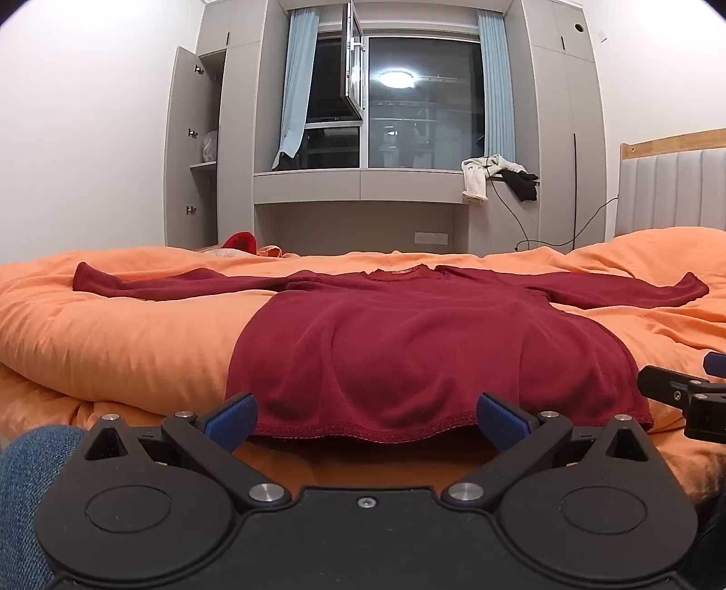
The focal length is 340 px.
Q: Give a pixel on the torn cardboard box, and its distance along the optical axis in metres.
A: There isn't a torn cardboard box in this view.
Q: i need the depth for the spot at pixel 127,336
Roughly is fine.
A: roughly 0.3 m
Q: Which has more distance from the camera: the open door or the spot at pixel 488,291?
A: the open door
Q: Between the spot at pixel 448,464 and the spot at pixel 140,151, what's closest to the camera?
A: the spot at pixel 448,464
